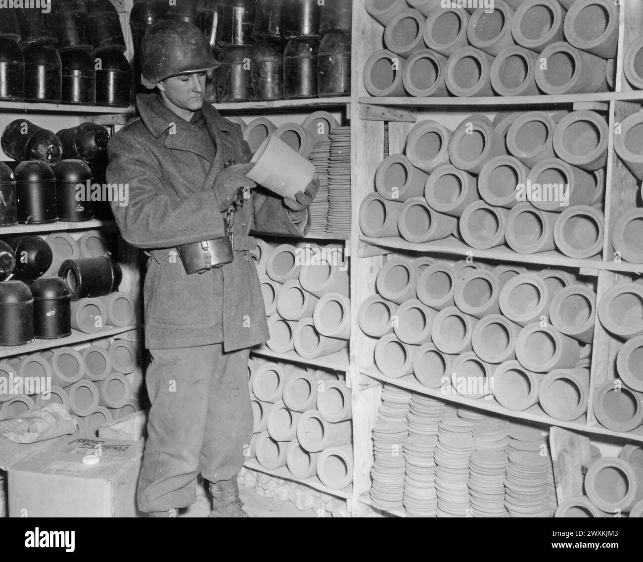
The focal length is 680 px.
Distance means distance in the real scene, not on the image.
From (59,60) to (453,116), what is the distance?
2.27 metres

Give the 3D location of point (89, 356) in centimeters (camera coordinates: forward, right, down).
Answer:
(450, -154, 50)

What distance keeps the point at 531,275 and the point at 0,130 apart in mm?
3272

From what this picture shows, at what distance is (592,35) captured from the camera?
111 inches

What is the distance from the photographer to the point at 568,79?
2992mm

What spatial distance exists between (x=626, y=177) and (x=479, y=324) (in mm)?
911

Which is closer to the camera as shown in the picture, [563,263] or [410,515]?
[563,263]

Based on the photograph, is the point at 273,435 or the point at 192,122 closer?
the point at 192,122

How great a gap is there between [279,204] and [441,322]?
3.23 ft

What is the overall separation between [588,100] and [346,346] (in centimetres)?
184

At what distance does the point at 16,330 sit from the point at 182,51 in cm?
189

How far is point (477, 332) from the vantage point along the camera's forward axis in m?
3.21

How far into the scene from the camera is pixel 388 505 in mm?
3523

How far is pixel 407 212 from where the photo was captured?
11.1 ft

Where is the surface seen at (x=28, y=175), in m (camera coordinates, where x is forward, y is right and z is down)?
(3.79, -1.64, -0.59)

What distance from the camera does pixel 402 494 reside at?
140 inches

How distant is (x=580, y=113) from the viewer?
2861 mm

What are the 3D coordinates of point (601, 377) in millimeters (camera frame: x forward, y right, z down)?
(2906, 1200, 412)

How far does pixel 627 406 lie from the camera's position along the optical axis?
2883 millimetres

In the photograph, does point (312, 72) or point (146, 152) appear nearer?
point (146, 152)

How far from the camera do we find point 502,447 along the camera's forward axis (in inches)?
131
